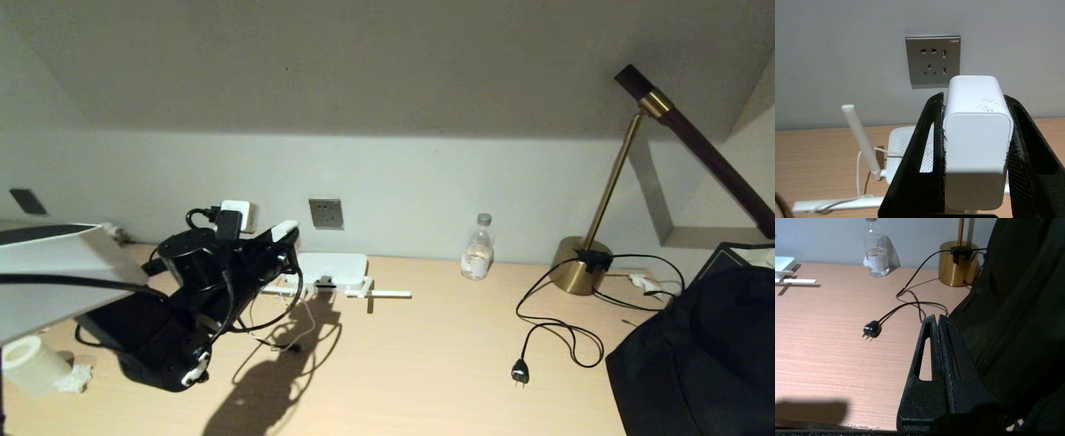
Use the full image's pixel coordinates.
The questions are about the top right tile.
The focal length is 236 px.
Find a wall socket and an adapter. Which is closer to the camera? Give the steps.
Wall socket: at (933, 60), depth ≈ 37.4 cm
Adapter: at (977, 149), depth ≈ 9.2 cm
Compare the depths: 9.2 < 37.4
Answer: adapter
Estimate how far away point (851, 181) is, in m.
0.383
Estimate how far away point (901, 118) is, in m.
0.444
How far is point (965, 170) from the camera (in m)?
0.098
